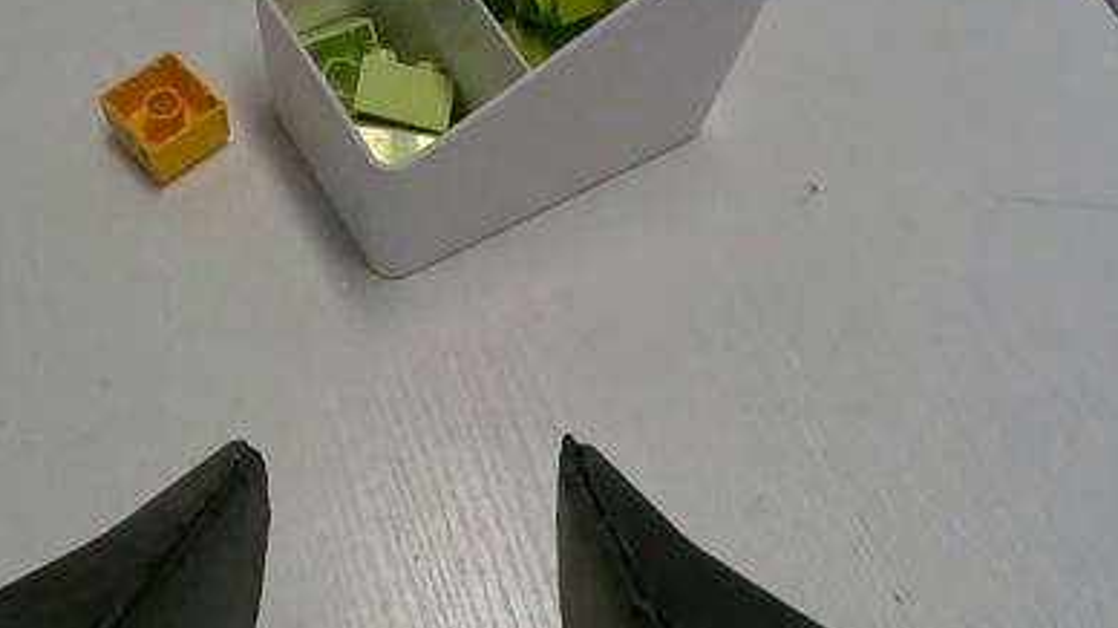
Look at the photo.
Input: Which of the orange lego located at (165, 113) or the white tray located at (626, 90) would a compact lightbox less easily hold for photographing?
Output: the white tray
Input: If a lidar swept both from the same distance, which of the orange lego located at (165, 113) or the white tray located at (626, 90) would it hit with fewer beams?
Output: the orange lego
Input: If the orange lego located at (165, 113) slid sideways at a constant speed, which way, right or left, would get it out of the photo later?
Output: right
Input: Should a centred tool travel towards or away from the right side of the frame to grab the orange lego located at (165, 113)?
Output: away from
